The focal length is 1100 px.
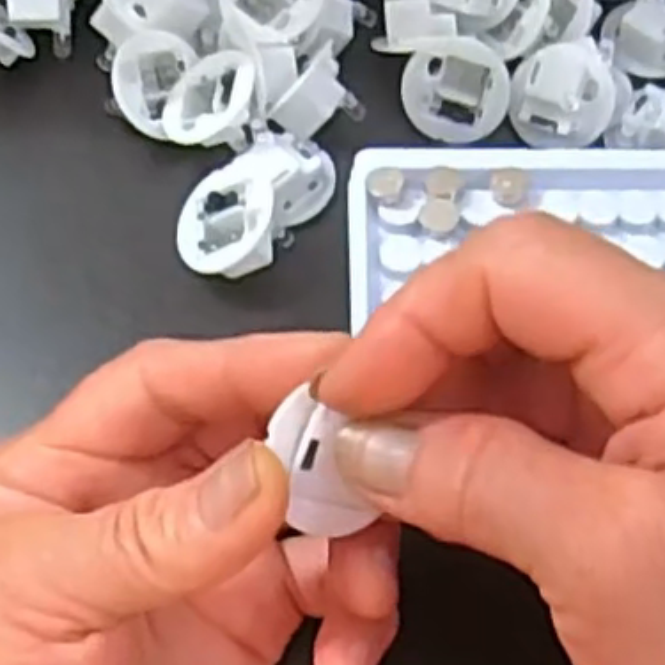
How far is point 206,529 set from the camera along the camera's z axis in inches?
8.36

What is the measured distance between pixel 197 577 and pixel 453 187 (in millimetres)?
146

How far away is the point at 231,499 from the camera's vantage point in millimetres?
210

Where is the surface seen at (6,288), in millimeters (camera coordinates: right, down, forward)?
(-94, -13, 322)

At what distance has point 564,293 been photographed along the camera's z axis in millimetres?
183

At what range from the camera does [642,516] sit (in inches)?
6.63

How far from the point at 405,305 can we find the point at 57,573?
8.4cm

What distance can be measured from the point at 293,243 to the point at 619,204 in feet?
0.32

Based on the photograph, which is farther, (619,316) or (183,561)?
(183,561)

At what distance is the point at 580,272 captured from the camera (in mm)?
182

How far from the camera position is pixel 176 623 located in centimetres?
25.2

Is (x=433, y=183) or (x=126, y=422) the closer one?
(x=126, y=422)

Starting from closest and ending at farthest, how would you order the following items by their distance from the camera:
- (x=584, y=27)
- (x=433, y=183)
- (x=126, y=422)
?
(x=126, y=422) < (x=433, y=183) < (x=584, y=27)

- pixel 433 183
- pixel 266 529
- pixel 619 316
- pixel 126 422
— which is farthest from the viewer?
pixel 433 183

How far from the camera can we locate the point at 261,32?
1.084 ft

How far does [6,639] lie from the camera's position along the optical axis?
213mm

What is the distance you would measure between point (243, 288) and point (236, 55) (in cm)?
7.0

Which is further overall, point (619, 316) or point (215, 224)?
point (215, 224)

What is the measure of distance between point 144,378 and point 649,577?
11.7 centimetres

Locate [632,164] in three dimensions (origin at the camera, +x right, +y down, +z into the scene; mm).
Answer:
(89, -50, 321)

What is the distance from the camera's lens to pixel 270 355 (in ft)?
0.75

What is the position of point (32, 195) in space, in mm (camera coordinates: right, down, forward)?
(-91, -41, 336)
